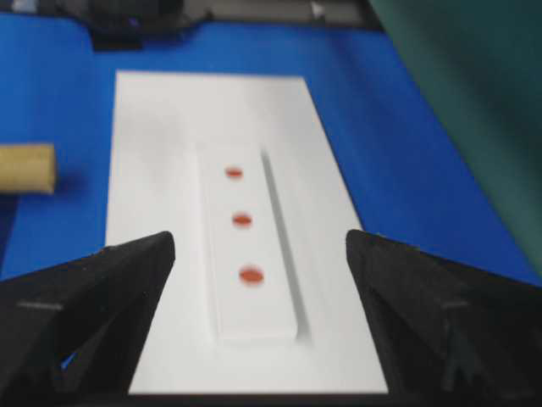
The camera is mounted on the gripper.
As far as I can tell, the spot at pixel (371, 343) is 417 millimeters from the camera.
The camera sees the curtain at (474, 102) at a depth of 615 millimeters.
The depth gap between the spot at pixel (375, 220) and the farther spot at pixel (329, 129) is 96 millimeters.
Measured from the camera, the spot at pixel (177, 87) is 628 millimeters away.
